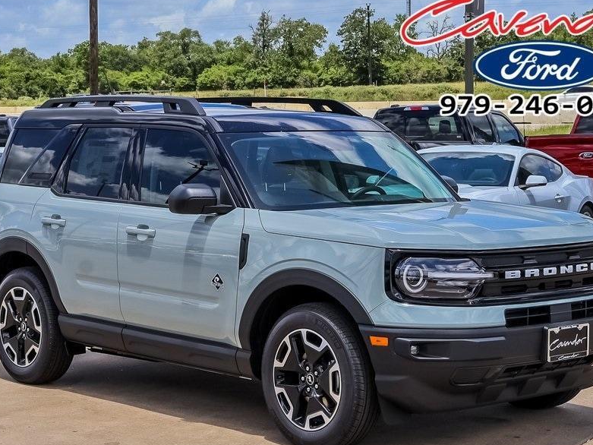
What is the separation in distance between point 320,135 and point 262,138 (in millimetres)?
399

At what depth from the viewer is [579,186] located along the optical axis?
14654 mm

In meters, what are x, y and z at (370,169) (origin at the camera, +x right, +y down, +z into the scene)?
(0.45, -0.32, 7.02)

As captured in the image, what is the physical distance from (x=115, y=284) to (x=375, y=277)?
207cm

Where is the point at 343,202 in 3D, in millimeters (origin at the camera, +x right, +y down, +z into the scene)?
(266, -114, 6613)

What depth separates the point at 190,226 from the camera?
22.0 feet

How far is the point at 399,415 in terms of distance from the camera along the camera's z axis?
5.85 meters

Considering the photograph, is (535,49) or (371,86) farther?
(371,86)

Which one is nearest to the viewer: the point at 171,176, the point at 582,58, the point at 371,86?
the point at 171,176

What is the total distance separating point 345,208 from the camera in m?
6.47

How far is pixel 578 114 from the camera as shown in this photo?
19678 millimetres

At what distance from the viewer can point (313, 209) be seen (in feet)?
21.0

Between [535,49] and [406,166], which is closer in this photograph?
[406,166]

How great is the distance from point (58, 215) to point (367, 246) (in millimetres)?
2612

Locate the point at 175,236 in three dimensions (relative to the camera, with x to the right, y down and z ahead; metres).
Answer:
(-0.70, 0.08, 6.77)

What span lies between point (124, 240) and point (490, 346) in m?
2.51

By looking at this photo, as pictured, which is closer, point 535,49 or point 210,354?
point 210,354

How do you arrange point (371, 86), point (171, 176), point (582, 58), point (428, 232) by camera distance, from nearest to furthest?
point (428, 232) → point (171, 176) → point (582, 58) → point (371, 86)

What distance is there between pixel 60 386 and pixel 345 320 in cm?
282

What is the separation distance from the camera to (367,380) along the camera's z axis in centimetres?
579

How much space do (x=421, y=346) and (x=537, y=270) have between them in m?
0.76

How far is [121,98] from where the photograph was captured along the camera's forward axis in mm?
7803

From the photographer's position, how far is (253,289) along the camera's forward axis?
20.6 feet
